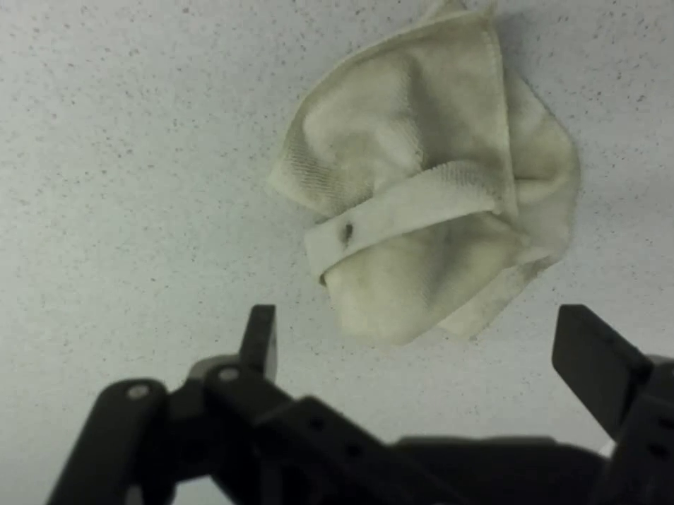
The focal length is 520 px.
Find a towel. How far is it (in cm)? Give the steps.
Pixel: (428, 157)
Opposite edges: (308, 257), (550, 114)
Apparent span = √((550 - 308)² + (257 - 114)²) = 281 px
True span ≈ 15.7 cm
Depth = focal length · true span / apparent span = 520 · 15.7 / 281 = 29.1 cm
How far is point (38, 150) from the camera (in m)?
0.29
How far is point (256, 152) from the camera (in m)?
0.29
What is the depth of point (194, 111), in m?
0.28
